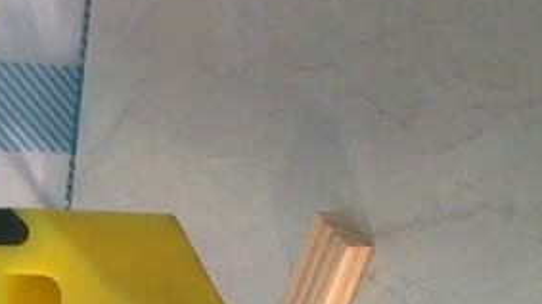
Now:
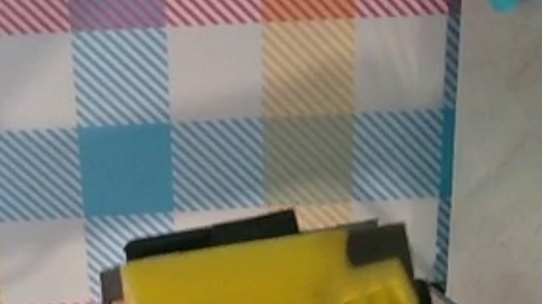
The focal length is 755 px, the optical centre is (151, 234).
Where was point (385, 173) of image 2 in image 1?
[20, 124]
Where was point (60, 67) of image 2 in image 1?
out of view
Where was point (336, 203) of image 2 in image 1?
out of view
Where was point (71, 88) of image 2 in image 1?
out of view
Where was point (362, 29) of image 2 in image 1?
out of view
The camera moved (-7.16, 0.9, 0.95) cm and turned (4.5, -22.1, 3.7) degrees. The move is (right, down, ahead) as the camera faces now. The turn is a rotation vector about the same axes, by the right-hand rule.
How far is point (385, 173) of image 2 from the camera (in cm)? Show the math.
Match in image 1: (20, 124)
Lens distortion: small
Corrected for the turn = (20, 124) rotated by (-4.5, 22.1, -3.7) degrees = (310, 183)
Shift in x = 310 - 385 = -75 px
Pixels from centre = 310 - 151 = 159 px
Depth = (focal length * move right - pixels from centre * move ahead) / shift = (755 * (-7.16) - 159 * 0.95) / (-75) = (-5405.8 - 151.05) / (-75) = -5556.85 / (-75) = 74.1 cm
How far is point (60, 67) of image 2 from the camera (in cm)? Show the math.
Match in image 1: out of view, so can't triangulate
Depth by eye ≈ 69.3 cm
